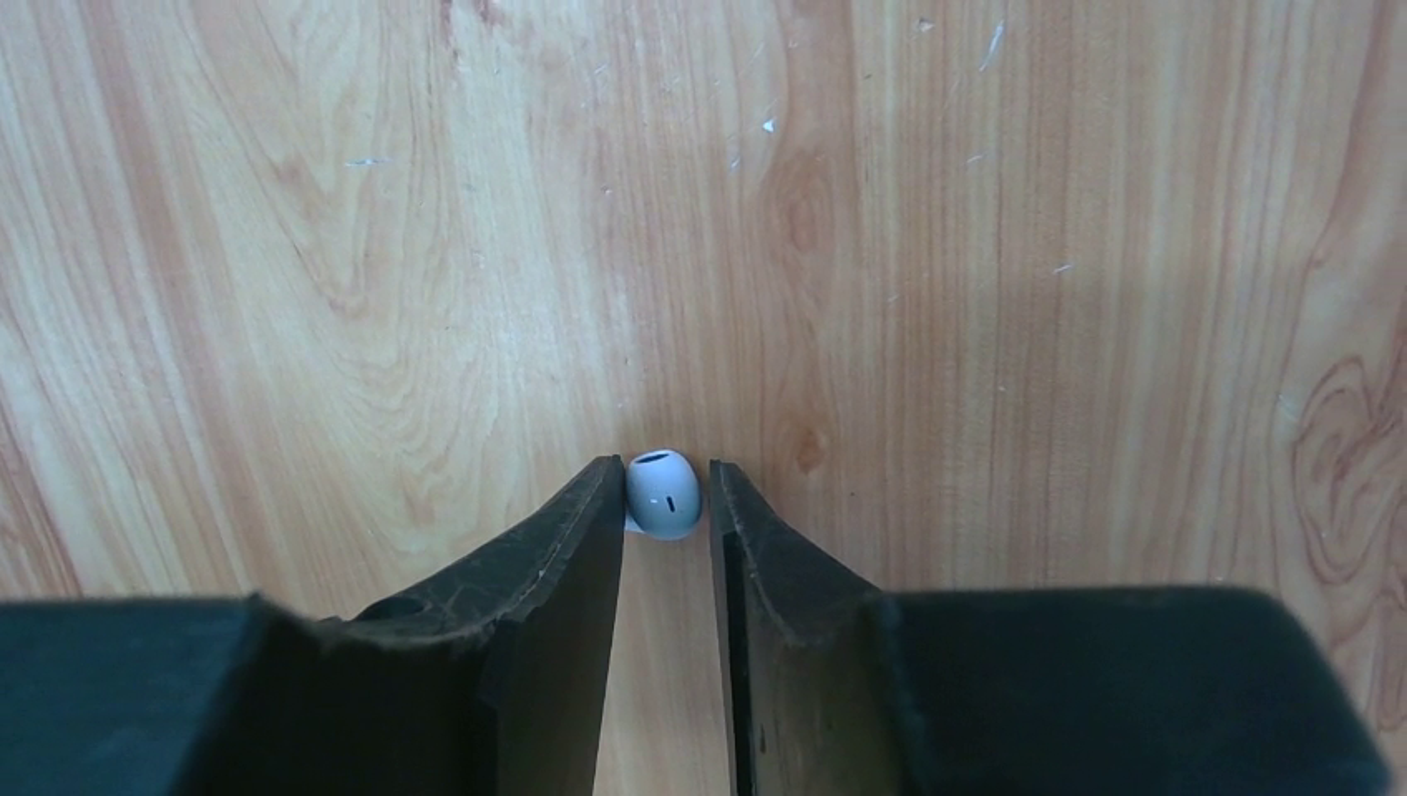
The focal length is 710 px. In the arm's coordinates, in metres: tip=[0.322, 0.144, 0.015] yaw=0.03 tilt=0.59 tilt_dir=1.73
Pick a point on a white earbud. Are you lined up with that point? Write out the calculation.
White earbud: at (661, 481)
Where the gripper would land: (667, 480)
Gap right in the picture: about 0.000 m
Gap up in the picture: about 0.002 m
Picture right, in the arm's axes = (cos(yaw), sin(yaw)) = (cos(0.03), sin(0.03)) = (1.000, 0.030)
Picture up, in the arm's axes = (-sin(yaw), cos(yaw)) = (-0.030, 1.000)
Move = gap right * picture right + gap up * picture up = 0.000 * (1.000, 0.030) + 0.002 * (-0.030, 1.000) = (0.000, 0.002) m
Goal = tip + move = (0.322, 0.144) + (0.000, 0.002) = (0.322, 0.146) m
Distance to move = sqrt(0.000^2 + 0.002^2) = 0.002 m
Lined up (within 0.02 m)? 0.002 < 0.02, so yes
